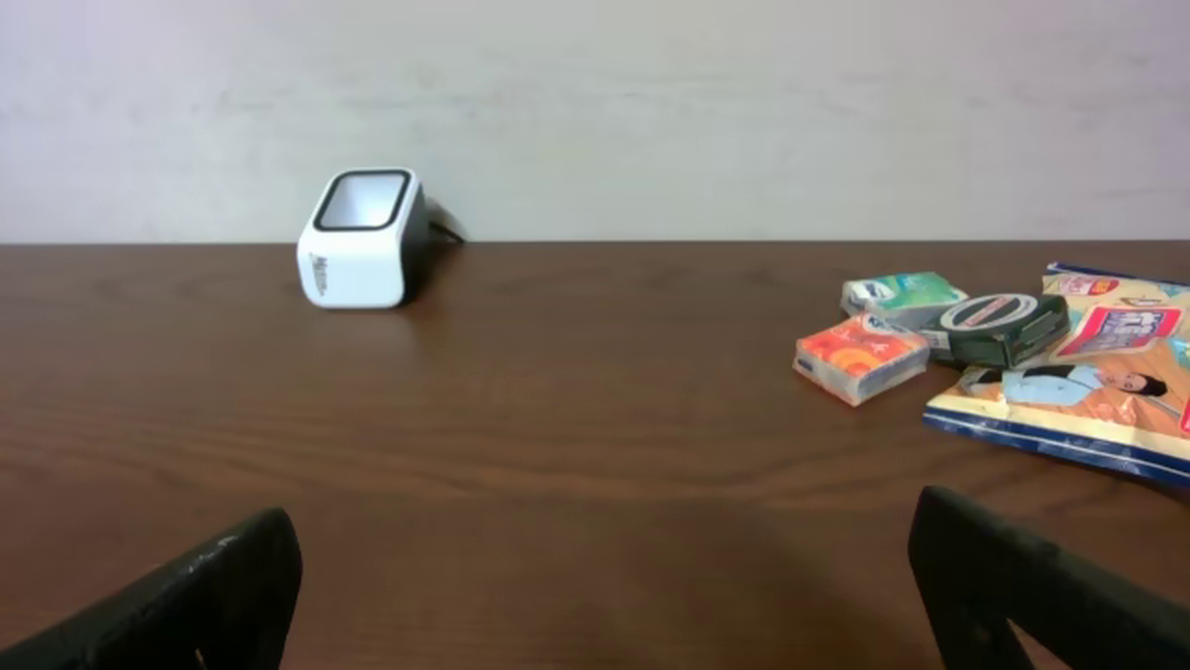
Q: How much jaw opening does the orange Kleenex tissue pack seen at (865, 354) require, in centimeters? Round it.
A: 8
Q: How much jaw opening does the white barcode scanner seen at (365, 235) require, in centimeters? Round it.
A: 11
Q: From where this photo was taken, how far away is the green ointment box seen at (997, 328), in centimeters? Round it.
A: 37
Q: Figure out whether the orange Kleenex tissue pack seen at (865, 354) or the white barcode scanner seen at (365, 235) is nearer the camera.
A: orange Kleenex tissue pack
